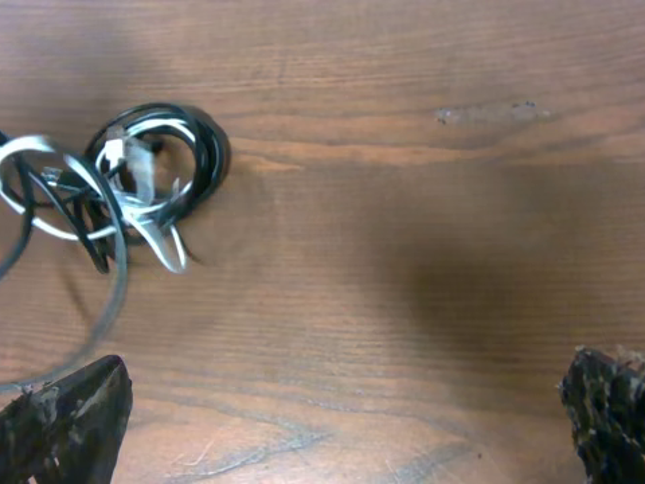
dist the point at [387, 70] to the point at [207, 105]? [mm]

around 152mm

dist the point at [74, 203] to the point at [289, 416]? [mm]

around 219mm

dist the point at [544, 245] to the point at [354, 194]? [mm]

around 131mm

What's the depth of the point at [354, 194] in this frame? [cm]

around 31.2cm

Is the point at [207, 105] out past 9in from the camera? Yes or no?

yes

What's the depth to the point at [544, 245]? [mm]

around 273mm

